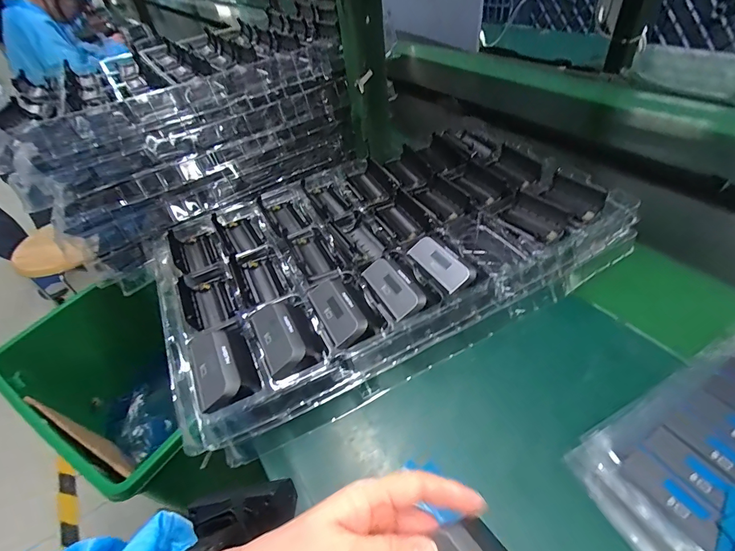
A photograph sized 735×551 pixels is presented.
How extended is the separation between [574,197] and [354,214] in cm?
26.8

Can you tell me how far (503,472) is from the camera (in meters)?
0.294

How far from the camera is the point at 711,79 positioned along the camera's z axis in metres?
1.122

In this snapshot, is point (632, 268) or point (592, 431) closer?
point (592, 431)

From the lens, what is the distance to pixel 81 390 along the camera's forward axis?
2.590ft

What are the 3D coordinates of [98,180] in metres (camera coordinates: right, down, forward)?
(-0.333, -0.118, 0.465)

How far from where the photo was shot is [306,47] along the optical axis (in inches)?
19.29

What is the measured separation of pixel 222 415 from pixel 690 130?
1.292 metres

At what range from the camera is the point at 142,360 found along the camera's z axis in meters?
0.830

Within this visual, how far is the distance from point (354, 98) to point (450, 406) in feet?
1.436

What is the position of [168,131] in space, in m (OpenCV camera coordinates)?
(-0.241, -0.175, 0.453)

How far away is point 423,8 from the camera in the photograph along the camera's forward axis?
34.25 inches

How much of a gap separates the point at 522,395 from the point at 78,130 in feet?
1.790

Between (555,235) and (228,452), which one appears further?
(555,235)

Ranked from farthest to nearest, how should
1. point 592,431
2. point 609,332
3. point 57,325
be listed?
point 57,325, point 609,332, point 592,431

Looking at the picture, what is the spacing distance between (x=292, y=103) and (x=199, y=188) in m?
0.179

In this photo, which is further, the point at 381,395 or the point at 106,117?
the point at 106,117

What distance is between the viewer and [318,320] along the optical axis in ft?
1.176

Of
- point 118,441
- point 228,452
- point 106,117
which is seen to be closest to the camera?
point 228,452

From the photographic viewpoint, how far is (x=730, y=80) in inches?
43.65

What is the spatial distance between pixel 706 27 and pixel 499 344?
1.401m

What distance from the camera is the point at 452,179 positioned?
51.9 cm

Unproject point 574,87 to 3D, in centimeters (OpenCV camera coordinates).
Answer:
(50.6, -46.0, 91.5)
